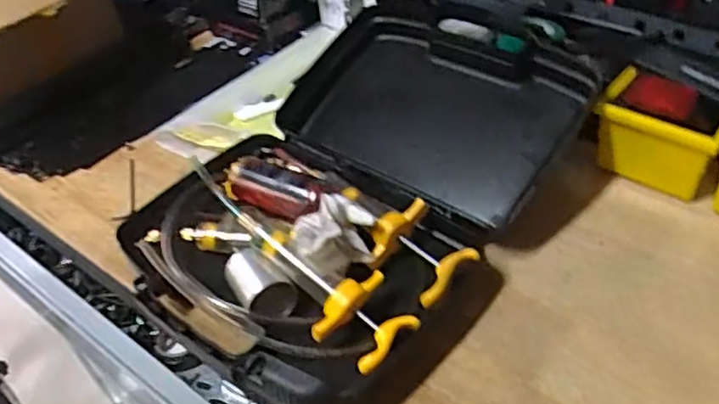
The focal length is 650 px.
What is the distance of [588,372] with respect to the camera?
44.9 centimetres

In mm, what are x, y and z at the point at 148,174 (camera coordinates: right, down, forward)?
(-213, -28, 661)

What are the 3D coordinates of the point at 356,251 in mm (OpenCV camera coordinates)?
(-3, 38, 496)

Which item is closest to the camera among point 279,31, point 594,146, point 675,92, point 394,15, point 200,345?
point 200,345

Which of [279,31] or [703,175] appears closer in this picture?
[703,175]

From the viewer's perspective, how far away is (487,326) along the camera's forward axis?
1.597 ft

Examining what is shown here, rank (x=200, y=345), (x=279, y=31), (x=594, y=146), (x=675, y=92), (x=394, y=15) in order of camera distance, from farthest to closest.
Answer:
(x=279, y=31), (x=394, y=15), (x=594, y=146), (x=675, y=92), (x=200, y=345)

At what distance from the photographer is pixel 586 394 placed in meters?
0.437

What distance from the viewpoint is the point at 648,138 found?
53.6cm

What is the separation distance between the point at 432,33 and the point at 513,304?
288 millimetres

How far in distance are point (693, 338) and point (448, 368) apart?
0.584 ft

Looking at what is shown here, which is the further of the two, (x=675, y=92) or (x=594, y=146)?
(x=594, y=146)

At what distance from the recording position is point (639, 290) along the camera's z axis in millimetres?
496

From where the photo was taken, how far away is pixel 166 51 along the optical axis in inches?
33.11

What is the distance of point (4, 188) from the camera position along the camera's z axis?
0.666 metres

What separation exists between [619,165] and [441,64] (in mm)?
194

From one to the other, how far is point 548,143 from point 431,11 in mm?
187

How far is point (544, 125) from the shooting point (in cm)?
57.3

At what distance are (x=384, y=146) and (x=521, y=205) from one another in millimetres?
153

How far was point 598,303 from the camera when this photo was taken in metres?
0.489

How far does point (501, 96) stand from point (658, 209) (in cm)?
17.1

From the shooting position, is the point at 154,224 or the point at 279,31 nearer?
the point at 154,224

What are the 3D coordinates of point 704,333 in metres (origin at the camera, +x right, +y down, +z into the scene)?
(0.249, 0.095, 0.462)
